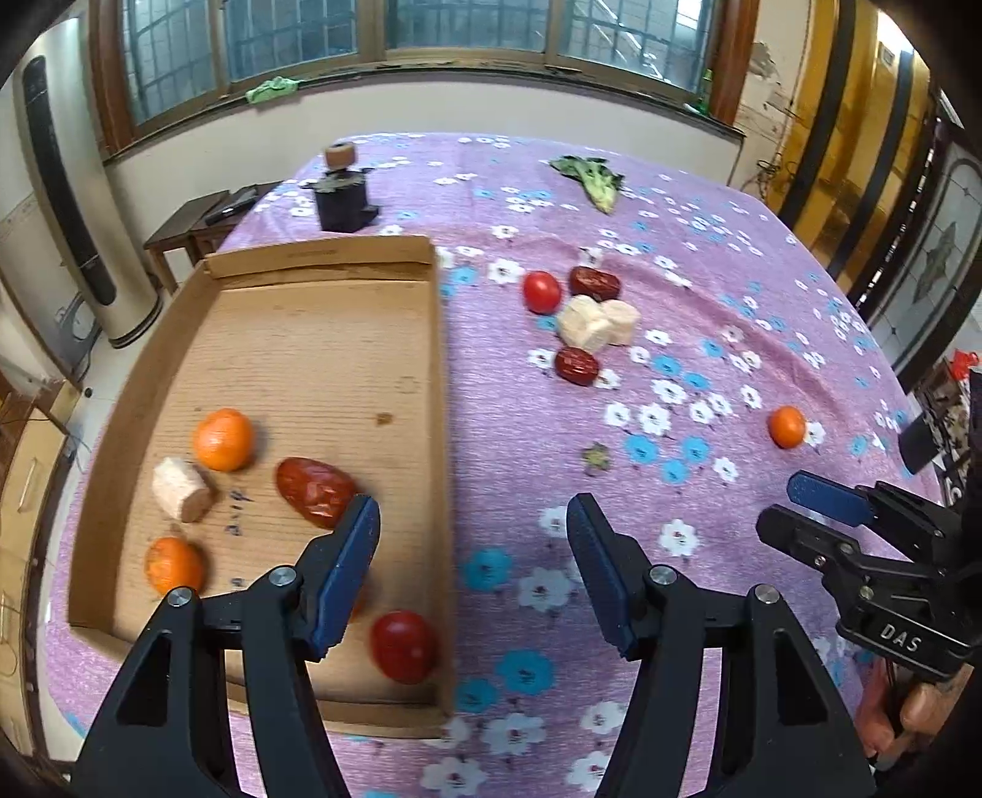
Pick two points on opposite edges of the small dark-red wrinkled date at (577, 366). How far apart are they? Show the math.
Actual span ≈ 2.9 cm
Edges: (556, 355), (596, 376)
Span in pixels = √((596 - 556)² + (376 - 355)²) = 45 px
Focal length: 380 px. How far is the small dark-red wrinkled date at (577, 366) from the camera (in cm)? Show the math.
Distance from the camera = focal length · actual span / span in pixels = 380 · 2.9 / 45 = 24.5 cm
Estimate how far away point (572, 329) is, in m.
0.24
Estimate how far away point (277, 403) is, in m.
0.21
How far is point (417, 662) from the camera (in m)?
0.12
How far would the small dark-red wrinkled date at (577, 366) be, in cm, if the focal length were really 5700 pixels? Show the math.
Distance from the camera = focal length · actual span / span in pixels = 5700 · 2.9 / 45 = 367.3 cm
